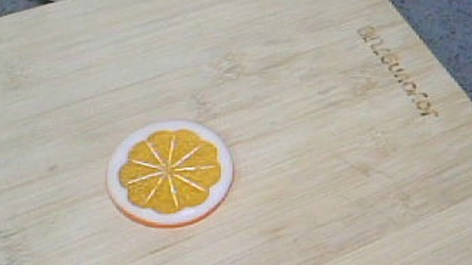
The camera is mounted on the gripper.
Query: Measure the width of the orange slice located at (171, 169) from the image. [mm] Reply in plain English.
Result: 56 mm, roughly.
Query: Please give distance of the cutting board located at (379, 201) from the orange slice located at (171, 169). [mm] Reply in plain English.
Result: It's about 97 mm.
